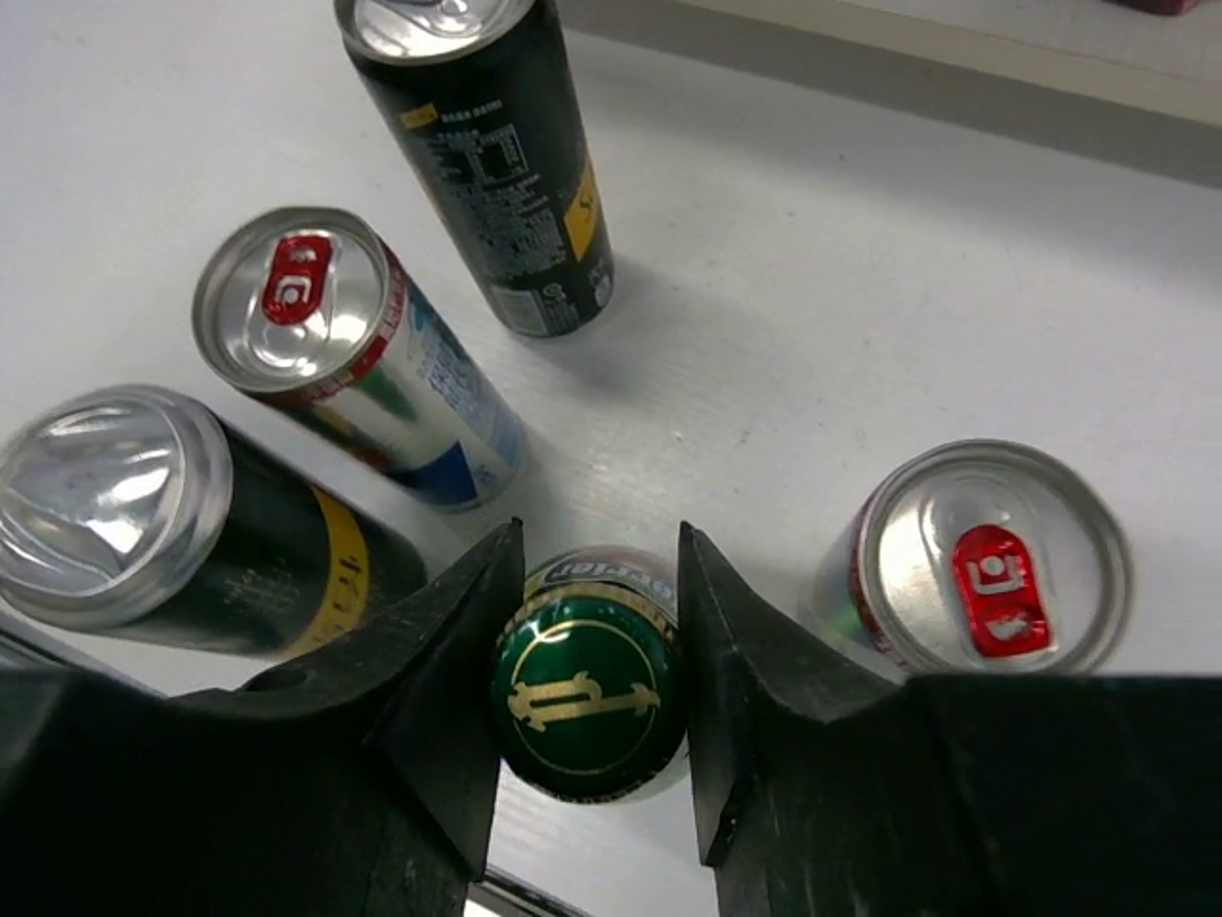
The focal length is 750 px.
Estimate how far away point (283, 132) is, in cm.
37.1
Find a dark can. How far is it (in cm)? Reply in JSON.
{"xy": [155, 530], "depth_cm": 15.4}
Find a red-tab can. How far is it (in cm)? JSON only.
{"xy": [982, 562], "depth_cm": 14.5}
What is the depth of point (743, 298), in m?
0.314
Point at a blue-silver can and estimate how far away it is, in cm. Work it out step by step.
Pixel: (312, 319)
Edges: (323, 434), (413, 283)
Apparent span = sqrt((413 - 323)**2 + (434 - 283)**2) = 176 px
Physical span ~ 4.6 cm
Distance = focal length * physical span / apparent span = 750 * 4.6 / 176 = 19.6 cm
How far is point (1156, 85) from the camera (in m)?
0.255
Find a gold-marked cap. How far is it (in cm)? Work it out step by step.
Pixel: (587, 679)
Edges: (574, 586), (600, 800)
Apparent span = sqrt((600 - 574)**2 + (800 - 586)**2) = 216 px
Physical span ~ 3.0 cm
Distance = focal length * physical span / apparent span = 750 * 3.0 / 216 = 10.4 cm
